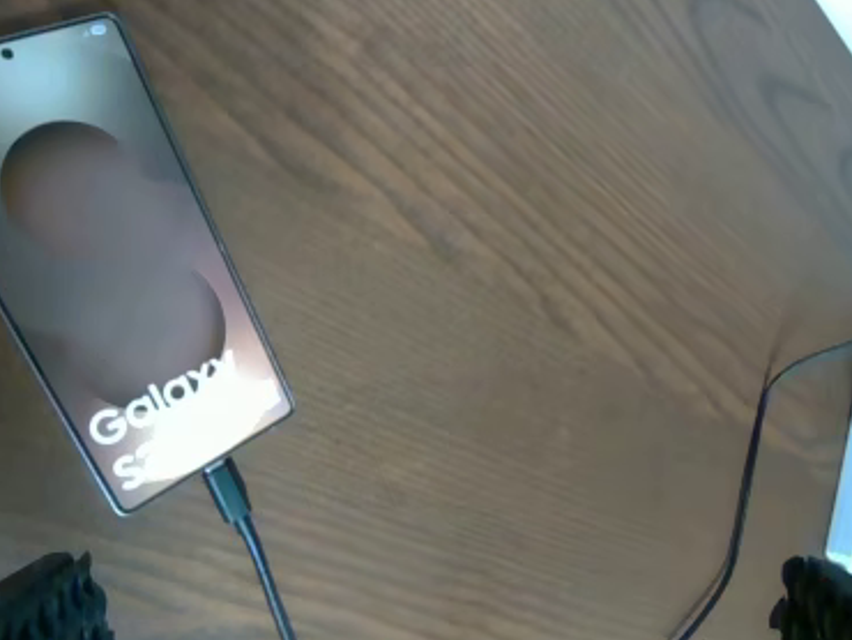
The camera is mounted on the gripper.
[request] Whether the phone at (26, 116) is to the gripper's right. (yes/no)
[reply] no
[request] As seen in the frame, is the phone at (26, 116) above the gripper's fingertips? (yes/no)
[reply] yes
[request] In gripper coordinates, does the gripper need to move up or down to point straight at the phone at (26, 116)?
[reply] up
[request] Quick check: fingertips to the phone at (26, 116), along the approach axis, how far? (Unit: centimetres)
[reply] 17.6 cm
